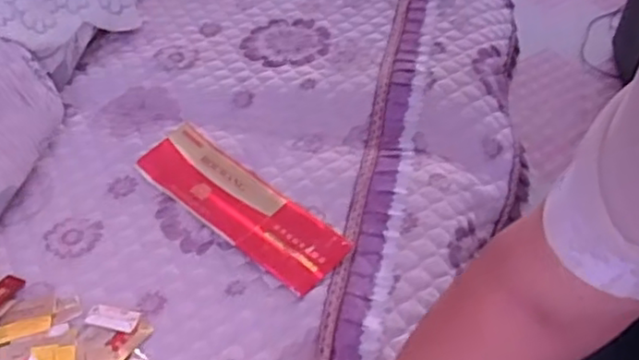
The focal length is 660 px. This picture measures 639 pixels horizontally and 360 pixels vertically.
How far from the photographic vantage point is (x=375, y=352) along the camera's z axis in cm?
63.5

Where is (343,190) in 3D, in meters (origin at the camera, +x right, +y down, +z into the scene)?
(0.029, 0.013, 0.778)

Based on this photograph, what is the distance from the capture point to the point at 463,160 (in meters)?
0.85

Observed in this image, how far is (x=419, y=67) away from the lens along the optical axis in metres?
0.91

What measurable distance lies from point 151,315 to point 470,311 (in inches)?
15.36

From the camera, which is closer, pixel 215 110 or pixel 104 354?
pixel 104 354

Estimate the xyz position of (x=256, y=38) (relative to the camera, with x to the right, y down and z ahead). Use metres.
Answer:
(-0.096, -0.214, 0.998)

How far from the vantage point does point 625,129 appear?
33.7 centimetres

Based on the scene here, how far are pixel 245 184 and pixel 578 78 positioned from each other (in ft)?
3.45

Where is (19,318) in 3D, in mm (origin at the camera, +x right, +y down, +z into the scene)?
(-307, 142, 676)

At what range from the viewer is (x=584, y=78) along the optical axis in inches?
60.85

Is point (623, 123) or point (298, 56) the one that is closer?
point (623, 123)

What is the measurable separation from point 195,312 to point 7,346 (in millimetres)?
181

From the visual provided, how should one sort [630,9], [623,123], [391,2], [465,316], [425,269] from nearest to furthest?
[623,123] → [465,316] → [425,269] → [391,2] → [630,9]

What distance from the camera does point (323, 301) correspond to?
67.8 cm

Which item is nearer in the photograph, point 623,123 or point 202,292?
point 623,123

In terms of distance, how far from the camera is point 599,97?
1503mm

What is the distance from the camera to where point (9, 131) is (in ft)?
2.46

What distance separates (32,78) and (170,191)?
0.694 ft

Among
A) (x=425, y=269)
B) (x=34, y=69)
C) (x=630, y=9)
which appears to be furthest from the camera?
(x=630, y=9)

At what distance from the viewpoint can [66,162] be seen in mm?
835

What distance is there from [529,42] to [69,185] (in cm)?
123.1

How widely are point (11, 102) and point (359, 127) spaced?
41.7 cm
